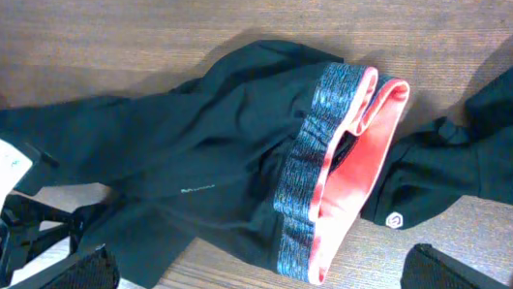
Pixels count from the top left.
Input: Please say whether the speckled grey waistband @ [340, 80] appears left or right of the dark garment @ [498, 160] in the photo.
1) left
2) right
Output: 1
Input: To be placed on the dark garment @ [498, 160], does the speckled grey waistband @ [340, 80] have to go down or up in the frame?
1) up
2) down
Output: 2
